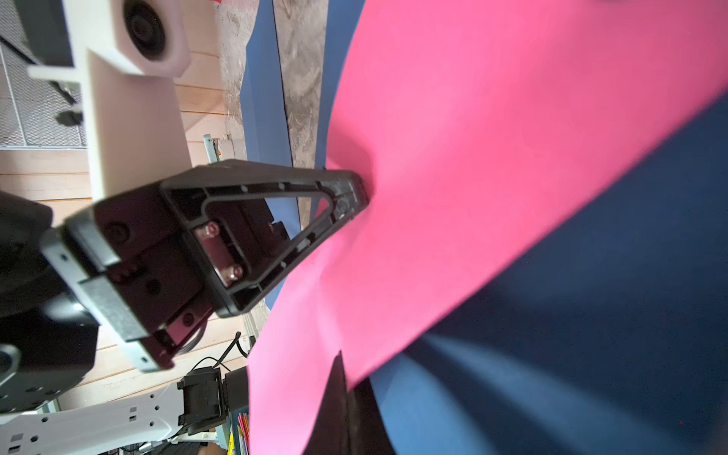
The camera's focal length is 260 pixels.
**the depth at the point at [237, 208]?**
Roughly 11.7cm from the viewpoint.

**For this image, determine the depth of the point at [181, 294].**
10.7cm from the camera.

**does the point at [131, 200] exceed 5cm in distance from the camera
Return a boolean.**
True

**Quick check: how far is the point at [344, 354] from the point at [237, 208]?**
7.5cm

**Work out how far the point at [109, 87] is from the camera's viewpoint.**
Maybe 9.7cm.

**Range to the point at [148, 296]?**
Approximately 9.6cm.

